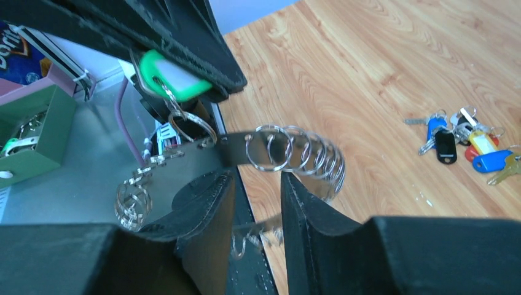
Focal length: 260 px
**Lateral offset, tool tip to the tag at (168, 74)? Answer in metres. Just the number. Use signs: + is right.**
-0.028

